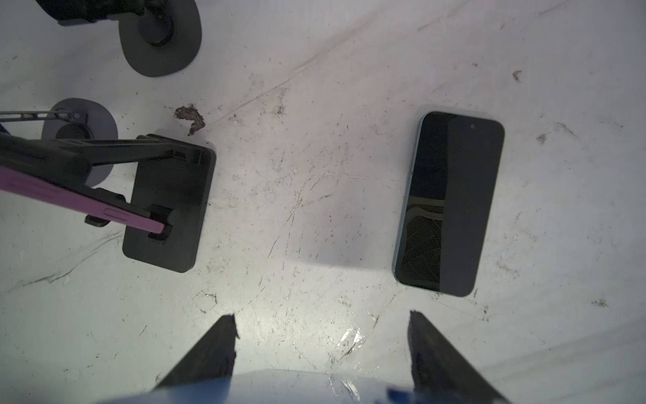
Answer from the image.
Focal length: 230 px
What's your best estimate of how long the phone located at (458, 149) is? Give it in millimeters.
144 millimeters.
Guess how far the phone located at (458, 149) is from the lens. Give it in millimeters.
195 millimeters.
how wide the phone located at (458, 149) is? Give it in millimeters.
72 millimeters.
